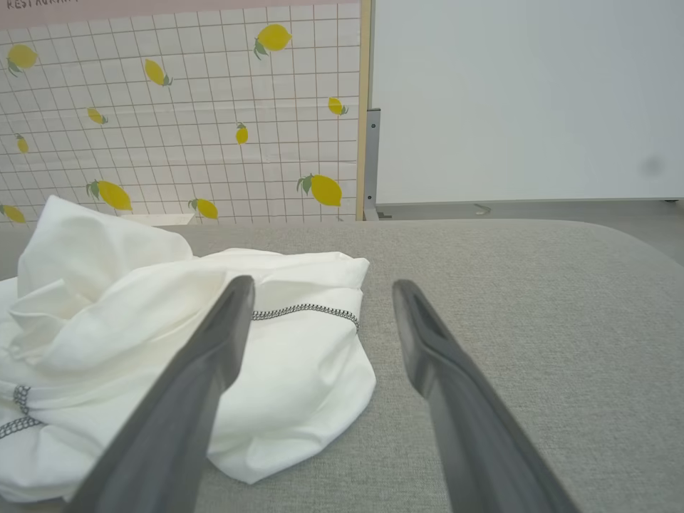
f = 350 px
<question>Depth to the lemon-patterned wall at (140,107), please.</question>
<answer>roughly 79.9 cm</answer>
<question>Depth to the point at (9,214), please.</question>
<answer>roughly 93.5 cm</answer>
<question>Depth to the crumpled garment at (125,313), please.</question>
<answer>roughly 17.7 cm</answer>
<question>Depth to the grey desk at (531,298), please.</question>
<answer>roughly 31.9 cm</answer>
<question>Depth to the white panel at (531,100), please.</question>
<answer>roughly 99.6 cm</answer>
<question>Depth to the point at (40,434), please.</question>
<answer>roughly 15.9 cm</answer>
